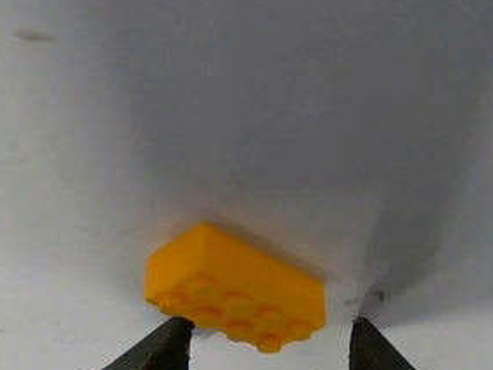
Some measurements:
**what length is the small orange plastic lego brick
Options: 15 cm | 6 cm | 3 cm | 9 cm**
3 cm

